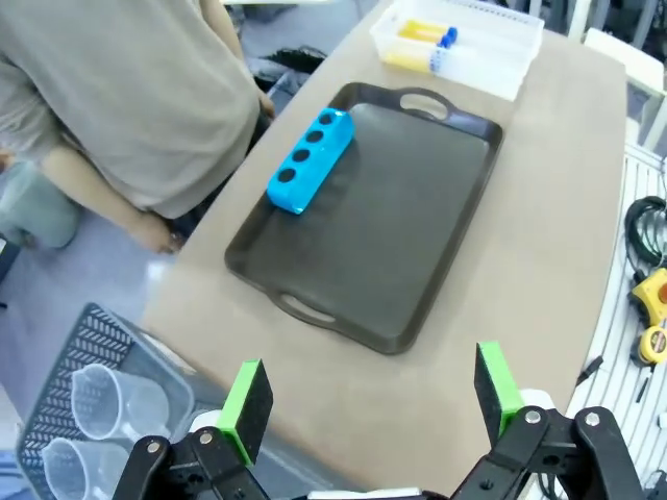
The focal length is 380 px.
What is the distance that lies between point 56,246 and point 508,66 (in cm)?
242.5

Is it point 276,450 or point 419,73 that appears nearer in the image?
point 276,450

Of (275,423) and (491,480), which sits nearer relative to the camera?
(491,480)

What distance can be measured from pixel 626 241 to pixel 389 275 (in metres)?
0.492

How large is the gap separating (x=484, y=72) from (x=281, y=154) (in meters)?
0.373

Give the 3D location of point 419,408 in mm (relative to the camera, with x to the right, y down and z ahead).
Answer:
(99, 184, 424)

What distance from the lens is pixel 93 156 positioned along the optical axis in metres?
0.546

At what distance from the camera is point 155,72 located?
0.495 metres

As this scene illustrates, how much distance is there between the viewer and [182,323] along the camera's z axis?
20.67 inches

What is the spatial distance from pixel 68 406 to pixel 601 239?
32.28 inches

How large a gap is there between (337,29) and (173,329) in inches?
91.82

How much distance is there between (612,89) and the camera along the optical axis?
55.8cm

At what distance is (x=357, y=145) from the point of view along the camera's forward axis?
58.7 cm

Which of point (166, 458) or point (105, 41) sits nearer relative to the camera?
point (166, 458)

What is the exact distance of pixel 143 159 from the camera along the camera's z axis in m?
0.585

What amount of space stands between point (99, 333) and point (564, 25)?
2.696 meters

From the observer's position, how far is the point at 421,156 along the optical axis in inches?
22.00

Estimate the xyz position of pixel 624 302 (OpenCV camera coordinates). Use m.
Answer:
(0.512, 0.082, 0.534)

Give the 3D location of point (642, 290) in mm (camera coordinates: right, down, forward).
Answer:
(518, 57, 492)

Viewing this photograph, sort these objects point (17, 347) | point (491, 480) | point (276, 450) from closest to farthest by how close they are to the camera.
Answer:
point (491, 480), point (276, 450), point (17, 347)

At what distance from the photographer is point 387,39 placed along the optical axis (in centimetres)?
59.8

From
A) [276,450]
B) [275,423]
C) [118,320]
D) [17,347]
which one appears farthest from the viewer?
[17,347]

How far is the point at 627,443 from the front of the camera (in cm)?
44.0
